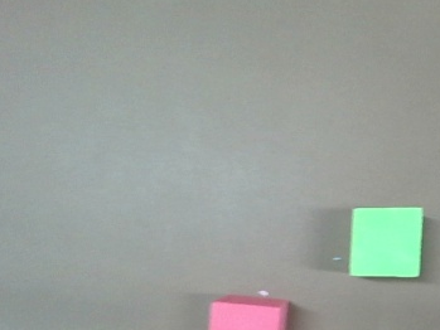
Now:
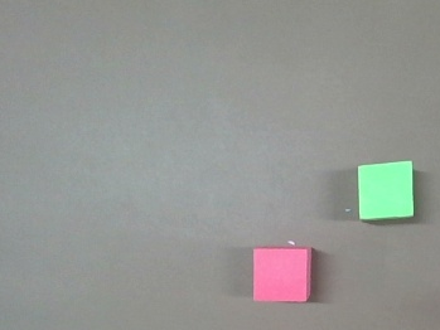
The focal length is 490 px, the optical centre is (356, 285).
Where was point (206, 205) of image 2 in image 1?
[161, 238]
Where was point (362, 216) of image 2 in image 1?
[353, 271]
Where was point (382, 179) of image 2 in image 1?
[383, 227]
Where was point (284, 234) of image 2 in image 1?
[255, 282]
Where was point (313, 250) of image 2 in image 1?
[289, 304]
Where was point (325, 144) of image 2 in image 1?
[316, 175]
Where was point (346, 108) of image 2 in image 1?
[345, 134]
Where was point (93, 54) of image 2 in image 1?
[38, 40]
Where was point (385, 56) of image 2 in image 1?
[398, 75]
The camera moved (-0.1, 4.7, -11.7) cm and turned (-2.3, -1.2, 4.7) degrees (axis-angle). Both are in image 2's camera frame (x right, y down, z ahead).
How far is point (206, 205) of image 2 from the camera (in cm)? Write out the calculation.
Match in image 1: (161, 238)
Lens distortion: small
Without the rotation = (161, 238) rotated by (2.3, 1.2, -4.7) degrees = (168, 234)
Disparity in x = 168 - 206 = -38 px
Pixels from centre = 168 - 356 = -188 px
Depth = (focal length × move right - pixels from centre × move ahead) / disparity = (490 × (-0.1) - (-188) × (-11.7)) / (-38) = (-49 - 2199.6) / (-38) = -2248.6 / (-38) = 59.2 cm
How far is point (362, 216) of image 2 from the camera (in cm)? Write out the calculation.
Match in image 1: (353, 271)
Lens distortion: small
Without the rotation = (353, 271) rotated by (2.3, 1.2, -4.7) degrees = (361, 251)
Disparity in y = 251 - 216 = 35 px
Pixels from centre = 251 - 285 = -34 px
Depth = (focal length × move down - pixels from centre × move ahead) / disparity = (490 × 4.7 - (-34) × (-11.7)) / 35 = (2303 - 397.8) / 35 = 1905.2 / 35 = 54.4 cm
